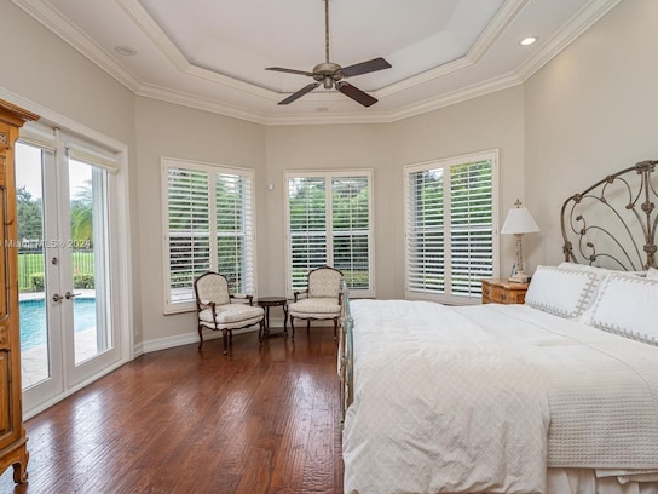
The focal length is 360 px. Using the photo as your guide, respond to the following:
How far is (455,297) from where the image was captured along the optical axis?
488 centimetres

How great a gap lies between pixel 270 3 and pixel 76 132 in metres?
2.19

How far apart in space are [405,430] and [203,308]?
3693 mm

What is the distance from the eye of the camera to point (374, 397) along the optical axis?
5.08 ft

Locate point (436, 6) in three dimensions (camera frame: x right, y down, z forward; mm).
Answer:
(1034, -2326, 3536)

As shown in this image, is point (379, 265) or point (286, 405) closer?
point (286, 405)

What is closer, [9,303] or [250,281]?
[9,303]

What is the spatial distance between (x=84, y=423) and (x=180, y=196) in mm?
2843

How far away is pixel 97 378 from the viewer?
3.64 m

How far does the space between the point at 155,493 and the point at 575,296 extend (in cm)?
299

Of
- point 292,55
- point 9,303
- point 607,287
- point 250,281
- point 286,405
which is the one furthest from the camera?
point 250,281

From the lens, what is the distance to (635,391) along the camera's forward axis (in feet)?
5.11

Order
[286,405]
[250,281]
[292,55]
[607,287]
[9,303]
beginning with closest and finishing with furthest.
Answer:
[9,303]
[607,287]
[286,405]
[292,55]
[250,281]

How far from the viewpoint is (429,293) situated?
5.14 meters

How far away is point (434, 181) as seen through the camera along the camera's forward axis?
5.13 meters

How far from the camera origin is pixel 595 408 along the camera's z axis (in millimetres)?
1534

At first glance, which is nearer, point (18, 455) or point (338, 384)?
point (18, 455)

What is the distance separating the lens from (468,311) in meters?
2.99

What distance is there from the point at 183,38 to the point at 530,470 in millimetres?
4444

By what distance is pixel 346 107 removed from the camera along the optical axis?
521 cm

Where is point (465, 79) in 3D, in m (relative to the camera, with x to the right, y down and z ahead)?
(1.64, -2.03, 4.43)

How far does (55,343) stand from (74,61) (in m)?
2.58

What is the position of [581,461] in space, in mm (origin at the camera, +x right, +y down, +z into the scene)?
(1038, 884, 1527)
